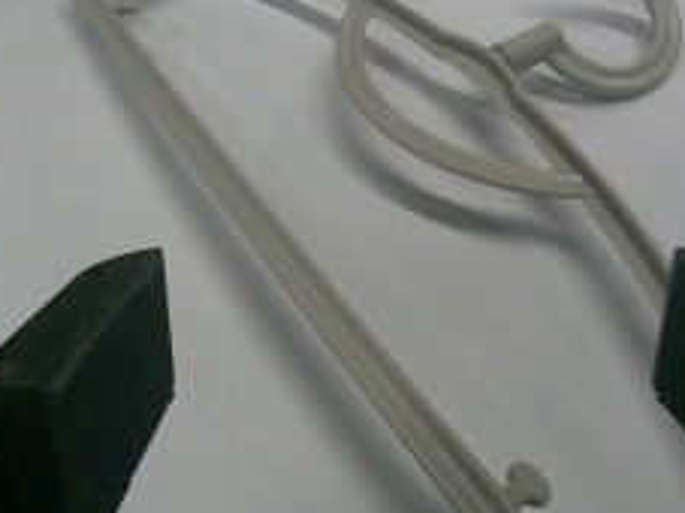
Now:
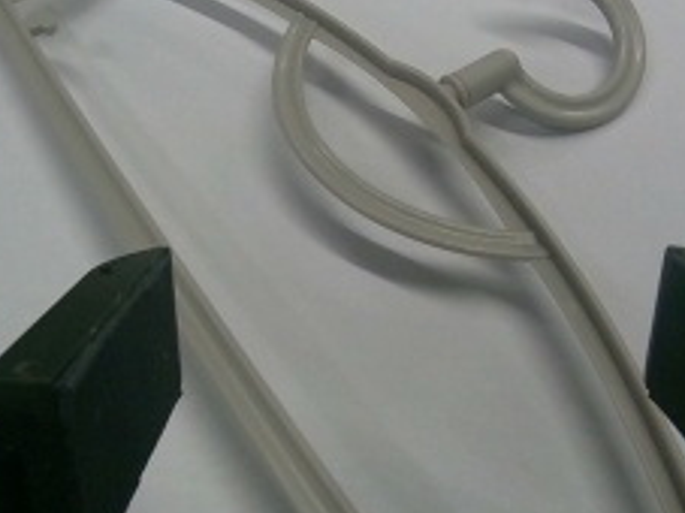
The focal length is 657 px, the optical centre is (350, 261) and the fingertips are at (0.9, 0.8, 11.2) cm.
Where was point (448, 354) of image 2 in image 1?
[500, 286]
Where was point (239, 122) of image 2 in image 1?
[303, 91]
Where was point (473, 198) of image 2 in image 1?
[523, 151]
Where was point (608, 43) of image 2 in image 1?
[645, 26]
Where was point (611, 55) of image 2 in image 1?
[649, 35]
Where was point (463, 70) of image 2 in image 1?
[511, 40]
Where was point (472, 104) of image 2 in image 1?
[520, 69]
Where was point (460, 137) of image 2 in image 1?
[510, 95]
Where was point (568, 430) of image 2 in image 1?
[618, 352]
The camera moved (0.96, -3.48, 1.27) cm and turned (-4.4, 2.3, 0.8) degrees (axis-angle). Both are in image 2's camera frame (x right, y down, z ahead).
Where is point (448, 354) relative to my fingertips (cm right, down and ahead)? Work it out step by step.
In image 1: (500, 286)
Lens distortion: small
Without the rotation = (500, 286) rotated by (4.4, -2.3, -0.8) degrees = (472, 234)
Parallax in y = 234 − 354 = -120 px
Pixels from centre = 234 − 261 = -27 px
Depth = (focal length × move down − pixels from centre × move ahead) ÷ parallax = (657 × (-3.48) − (-27) × 1.27) ÷ (-120) = (-2286.36 − (-34.29)) ÷ (-120) = -2252.07 ÷ (-120) = 18.8 cm
Right of the camera = (x − centre x) × depth ÷ focal length = (448 − 350) × 18.8 ÷ 657 = 2.8 cm
Down from the camera = (y − centre y) × depth ÷ focal length = (354 − 261) × 18.8 ÷ 657 = 2.7 cm
From the fingertips = (right, down, depth) − fingertips = (2.8, 2.7, 18.8) − (0.9, 0.8, 11.2) = (1.9, 1.9, 7.6) cm
Between the fingers? no
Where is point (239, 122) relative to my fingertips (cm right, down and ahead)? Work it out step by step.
In image 1: (303, 91)
Lens distortion: small
Without the rotation = (303, 91) rotated by (4.4, -2.3, -0.8) degrees = (272, 36)
Parallax in y = 36 − 122 = -86 px
Pixels from centre = 36 − 261 = -225 px
Depth = (focal length × move down − pixels from centre × move ahead) ÷ parallax = (657 × (-3.48) − (-225) × 1.27) ÷ (-86) = (-2286.36 − (-285.75)) ÷ (-86) = -2000.61 ÷ (-86) = 23.3 cm
Right of the camera = (x − centre x) × depth ÷ focal length = (239 − 350) × 23.3 ÷ 657 = -3.9 cm
Down from the camera = (y − centre y) × depth ÷ focal length = (122 − 261) × 23.3 ÷ 657 = -4.9 cm
From the fingertips = (right, down, depth) − fingertips = (-3.9, -4.9, 23.3) − (0.9, 0.8, 11.2) = (-4.8, -5.7, 12.1) cm
Between the fingers? no
